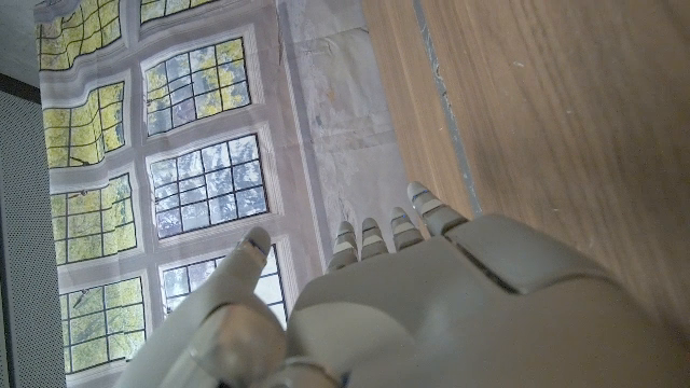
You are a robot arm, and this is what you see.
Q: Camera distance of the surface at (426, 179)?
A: 375 millimetres
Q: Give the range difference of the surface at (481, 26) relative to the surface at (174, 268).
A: -363 millimetres
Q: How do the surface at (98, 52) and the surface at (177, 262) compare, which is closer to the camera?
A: the surface at (177, 262)
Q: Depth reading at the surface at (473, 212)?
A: 246 millimetres
